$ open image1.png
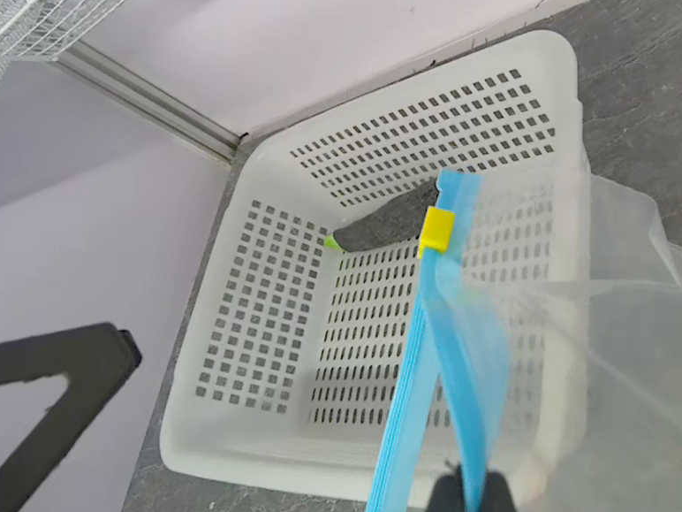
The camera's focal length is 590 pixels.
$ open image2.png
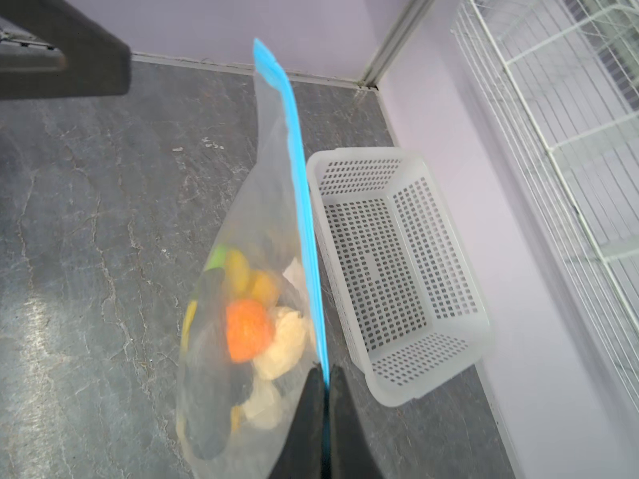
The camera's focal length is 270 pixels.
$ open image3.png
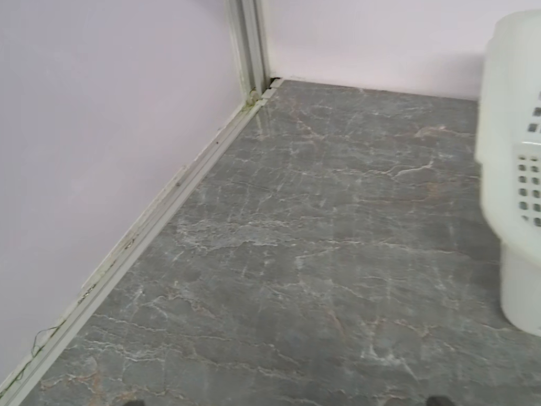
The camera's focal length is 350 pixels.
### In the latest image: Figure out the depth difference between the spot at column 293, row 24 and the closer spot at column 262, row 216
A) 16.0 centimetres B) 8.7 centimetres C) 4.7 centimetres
A

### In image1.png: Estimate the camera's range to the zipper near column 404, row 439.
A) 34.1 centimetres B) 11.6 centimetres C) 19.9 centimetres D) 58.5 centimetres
B

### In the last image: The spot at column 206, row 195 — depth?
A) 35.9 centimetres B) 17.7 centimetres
A

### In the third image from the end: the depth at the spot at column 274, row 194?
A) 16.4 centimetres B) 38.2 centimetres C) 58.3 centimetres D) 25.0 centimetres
C

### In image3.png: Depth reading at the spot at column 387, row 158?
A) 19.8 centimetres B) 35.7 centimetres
B

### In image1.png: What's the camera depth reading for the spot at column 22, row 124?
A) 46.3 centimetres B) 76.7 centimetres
B

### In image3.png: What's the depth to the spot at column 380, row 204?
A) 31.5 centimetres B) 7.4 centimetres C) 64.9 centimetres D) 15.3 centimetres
A

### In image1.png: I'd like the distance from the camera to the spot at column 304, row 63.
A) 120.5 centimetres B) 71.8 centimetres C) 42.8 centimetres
B

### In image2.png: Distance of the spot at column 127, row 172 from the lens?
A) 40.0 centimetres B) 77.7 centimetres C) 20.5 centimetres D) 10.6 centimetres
A

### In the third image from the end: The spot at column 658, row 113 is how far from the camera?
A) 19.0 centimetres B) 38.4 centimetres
B

